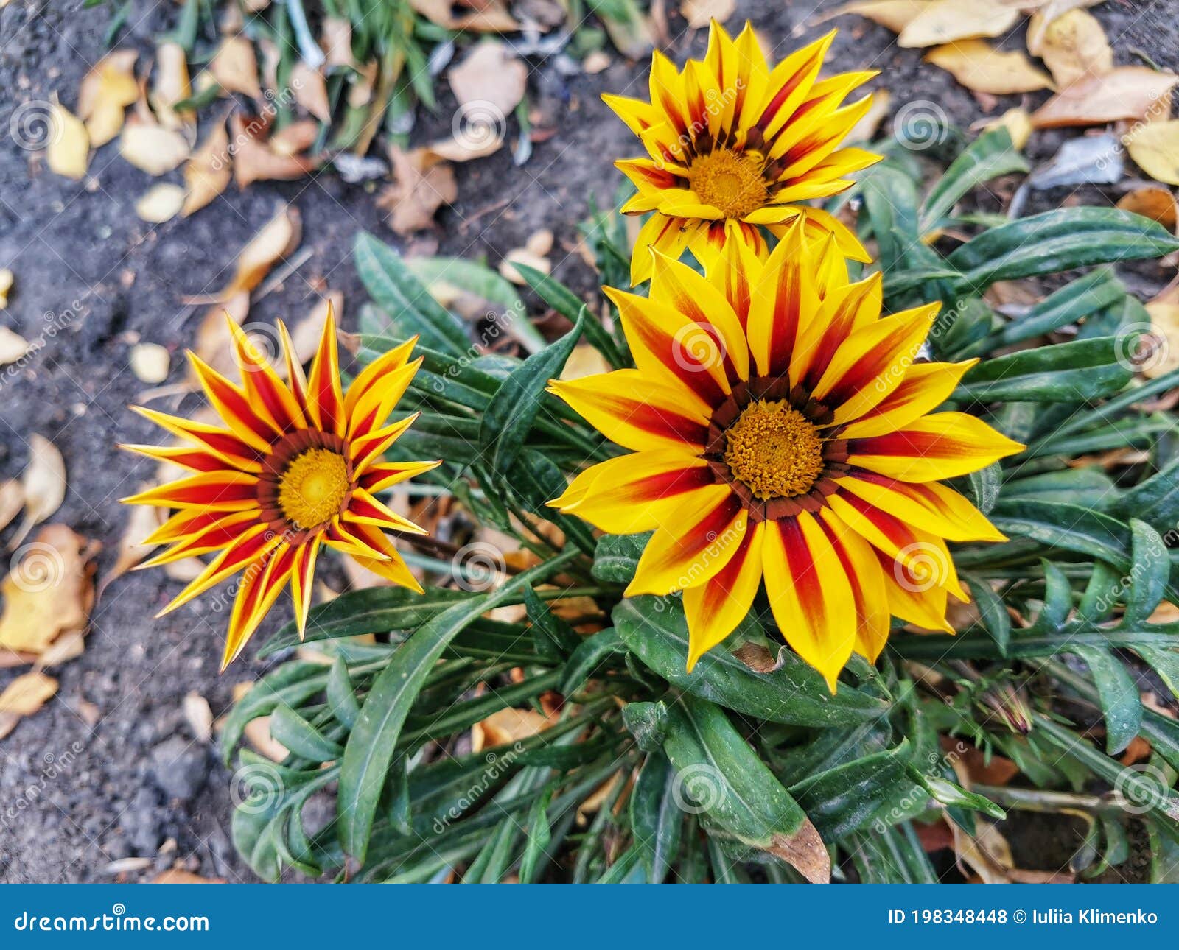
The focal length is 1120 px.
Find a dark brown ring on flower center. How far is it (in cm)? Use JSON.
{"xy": [811, 416], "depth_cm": 19.7}
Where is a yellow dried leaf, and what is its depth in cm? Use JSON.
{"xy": [988, 68], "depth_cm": 31.7}
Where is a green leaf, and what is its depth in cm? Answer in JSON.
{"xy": [398, 704], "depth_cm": 21.1}
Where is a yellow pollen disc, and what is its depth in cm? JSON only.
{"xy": [774, 451], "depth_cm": 19.5}
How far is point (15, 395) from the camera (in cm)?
34.0
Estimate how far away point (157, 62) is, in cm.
36.5
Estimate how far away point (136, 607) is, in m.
0.320
